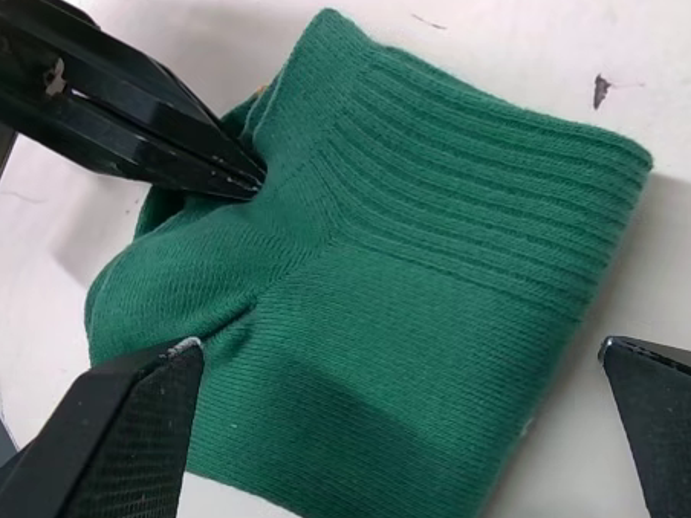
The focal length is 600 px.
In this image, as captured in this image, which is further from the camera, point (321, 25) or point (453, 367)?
point (321, 25)

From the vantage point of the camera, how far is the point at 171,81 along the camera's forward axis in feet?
0.50

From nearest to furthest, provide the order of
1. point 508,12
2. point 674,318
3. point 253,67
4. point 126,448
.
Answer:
point 126,448
point 674,318
point 508,12
point 253,67

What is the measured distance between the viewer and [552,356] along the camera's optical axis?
0.10 metres

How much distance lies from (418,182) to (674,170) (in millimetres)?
48

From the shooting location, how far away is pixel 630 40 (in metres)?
0.12

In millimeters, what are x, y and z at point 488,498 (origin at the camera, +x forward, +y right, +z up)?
(105, 26, -43)

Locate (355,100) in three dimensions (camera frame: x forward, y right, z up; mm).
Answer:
(138, 2, 36)

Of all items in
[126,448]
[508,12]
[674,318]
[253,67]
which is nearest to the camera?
[126,448]

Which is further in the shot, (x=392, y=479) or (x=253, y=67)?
(x=253, y=67)

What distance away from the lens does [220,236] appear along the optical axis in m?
0.14

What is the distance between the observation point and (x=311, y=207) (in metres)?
0.14

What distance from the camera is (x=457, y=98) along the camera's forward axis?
0.401 feet

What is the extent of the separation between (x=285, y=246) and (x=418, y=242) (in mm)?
34

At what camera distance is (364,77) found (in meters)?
0.14

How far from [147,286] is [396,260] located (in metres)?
0.06

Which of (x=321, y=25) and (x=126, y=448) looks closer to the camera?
(x=126, y=448)

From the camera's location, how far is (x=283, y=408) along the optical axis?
117mm

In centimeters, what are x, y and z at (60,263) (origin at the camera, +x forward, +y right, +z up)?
(21.8, -10.4, -0.2)

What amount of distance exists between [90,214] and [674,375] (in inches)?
7.73

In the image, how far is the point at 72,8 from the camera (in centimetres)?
14.8

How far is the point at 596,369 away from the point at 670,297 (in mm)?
18

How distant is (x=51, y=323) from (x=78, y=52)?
10.3 cm
